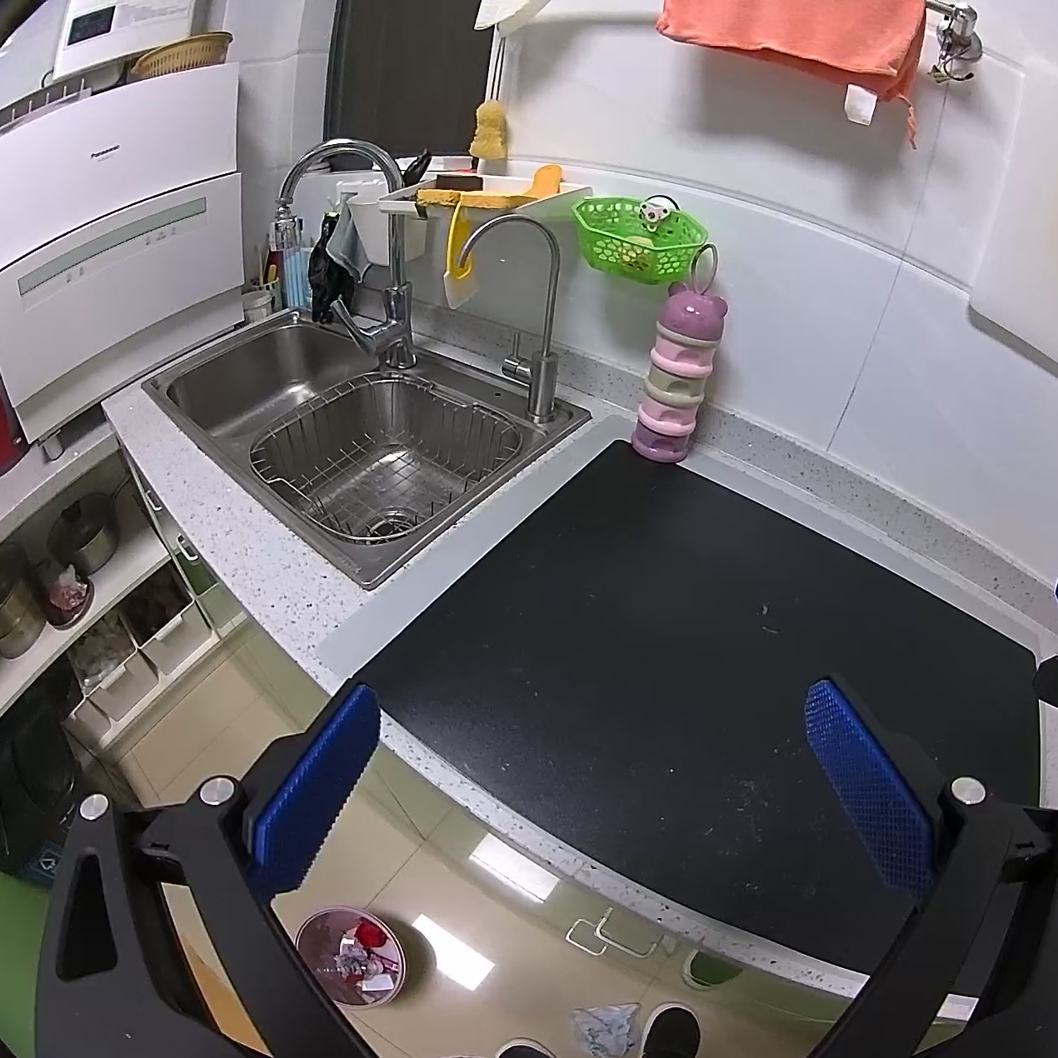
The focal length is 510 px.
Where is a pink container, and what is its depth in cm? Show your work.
Pixel: (665, 419)
Endpoints: (637, 413), (696, 424)
Size in pixels = √((696 − 637)² + (424 − 413)²) = 60 px
True size ≈ 7.3 cm
Distance = focal length × true size ÷ size in pixels = 510 × 7.3 ÷ 60 = 62.0 cm
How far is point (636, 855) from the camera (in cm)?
30.3
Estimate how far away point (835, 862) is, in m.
0.301
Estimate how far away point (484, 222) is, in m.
0.466
